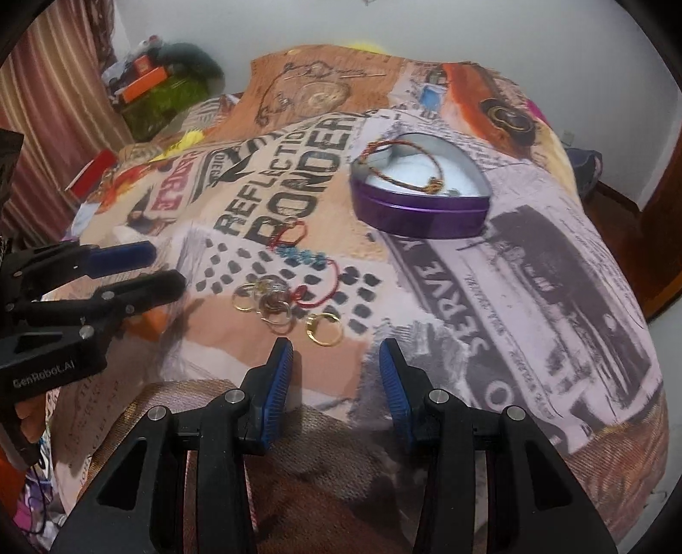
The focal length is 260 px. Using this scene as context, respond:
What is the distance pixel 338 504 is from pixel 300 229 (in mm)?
166

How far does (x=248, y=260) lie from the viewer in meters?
0.168

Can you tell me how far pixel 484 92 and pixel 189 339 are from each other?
28.19 inches

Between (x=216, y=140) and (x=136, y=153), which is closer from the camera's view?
(x=216, y=140)

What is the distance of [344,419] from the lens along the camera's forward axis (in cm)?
9.8

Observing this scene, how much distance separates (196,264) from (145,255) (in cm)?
3.8

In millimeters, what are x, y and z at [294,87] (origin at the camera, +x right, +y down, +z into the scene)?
(-97, -416, 469)

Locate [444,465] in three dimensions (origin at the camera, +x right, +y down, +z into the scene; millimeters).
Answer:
(25, 45, 48)

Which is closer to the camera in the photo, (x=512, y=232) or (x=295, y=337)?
(x=295, y=337)

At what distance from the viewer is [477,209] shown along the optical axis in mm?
150

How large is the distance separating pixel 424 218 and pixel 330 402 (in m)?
0.120

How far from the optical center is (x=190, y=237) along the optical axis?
0.177m

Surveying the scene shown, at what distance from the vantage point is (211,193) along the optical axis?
0.218m

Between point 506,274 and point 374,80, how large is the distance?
0.505m

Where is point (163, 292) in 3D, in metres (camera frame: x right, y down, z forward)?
(-0.091, 0.007, 0.114)

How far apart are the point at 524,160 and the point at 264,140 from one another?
1.054ft

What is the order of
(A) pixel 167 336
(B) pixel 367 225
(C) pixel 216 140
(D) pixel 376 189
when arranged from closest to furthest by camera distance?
(A) pixel 167 336 < (D) pixel 376 189 < (B) pixel 367 225 < (C) pixel 216 140

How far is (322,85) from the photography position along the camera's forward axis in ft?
1.545

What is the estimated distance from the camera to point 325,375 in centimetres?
11.7

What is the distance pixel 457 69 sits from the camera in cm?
49.3

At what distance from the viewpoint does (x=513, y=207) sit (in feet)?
0.586

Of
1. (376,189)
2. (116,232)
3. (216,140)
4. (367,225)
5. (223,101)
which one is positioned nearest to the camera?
(376,189)

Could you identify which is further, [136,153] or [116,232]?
[136,153]
